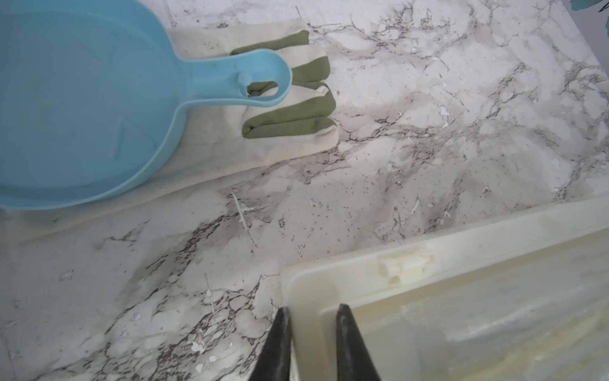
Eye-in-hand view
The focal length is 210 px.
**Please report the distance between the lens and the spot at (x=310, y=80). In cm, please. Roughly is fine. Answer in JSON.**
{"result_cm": 19}

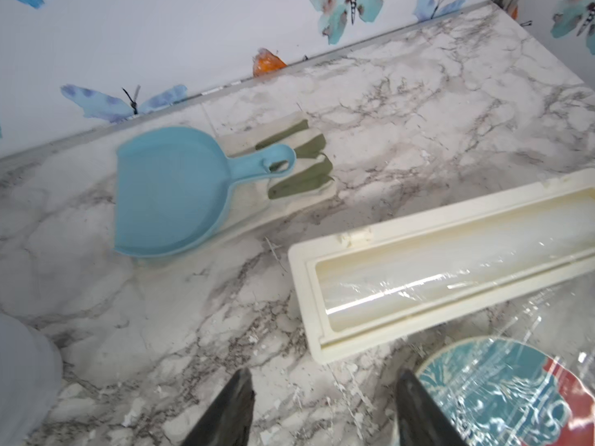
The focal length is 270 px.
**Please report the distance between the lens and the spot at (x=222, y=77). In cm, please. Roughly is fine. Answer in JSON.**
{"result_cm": 42}

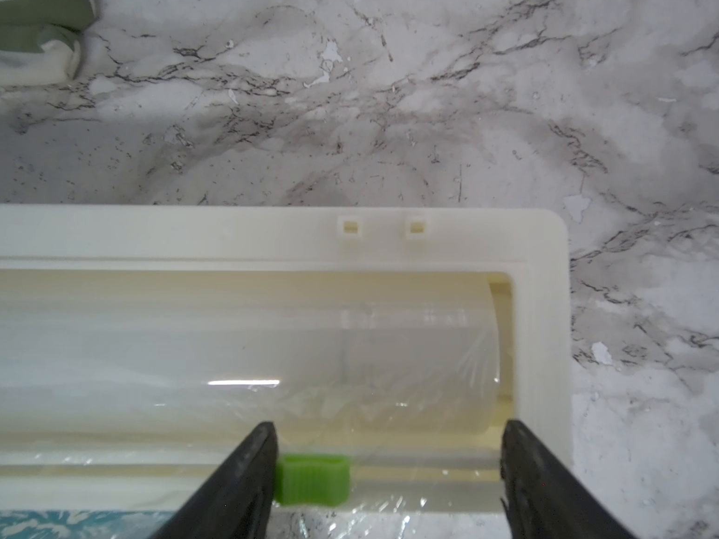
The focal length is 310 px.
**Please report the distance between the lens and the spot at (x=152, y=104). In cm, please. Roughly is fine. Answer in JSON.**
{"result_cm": 19}

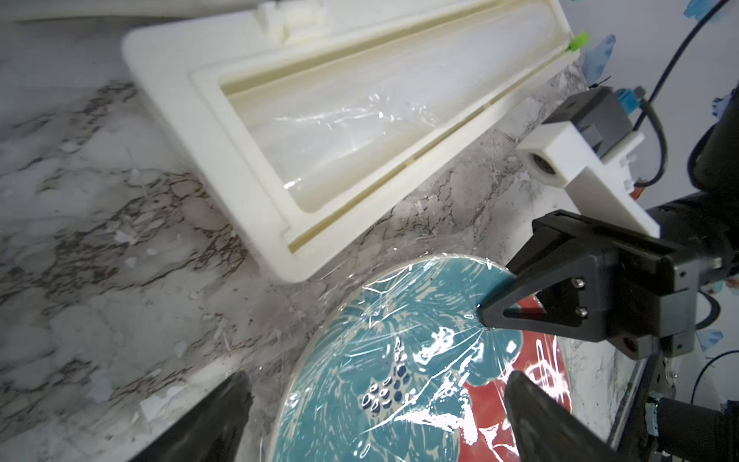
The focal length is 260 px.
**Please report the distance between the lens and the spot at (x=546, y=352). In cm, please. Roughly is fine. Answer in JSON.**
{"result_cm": 22}

